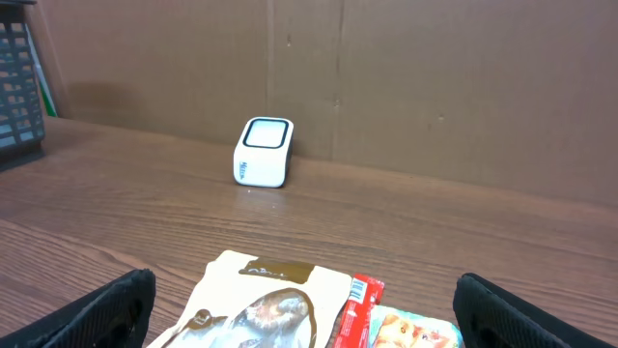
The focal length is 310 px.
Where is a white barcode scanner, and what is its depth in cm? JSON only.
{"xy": [263, 153], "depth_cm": 51.7}
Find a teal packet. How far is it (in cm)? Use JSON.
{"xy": [402, 329], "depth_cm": 23.7}
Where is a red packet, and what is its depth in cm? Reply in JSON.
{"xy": [368, 286], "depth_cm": 33.1}
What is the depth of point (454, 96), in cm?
52.5
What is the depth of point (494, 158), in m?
0.540
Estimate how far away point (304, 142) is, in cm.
65.6
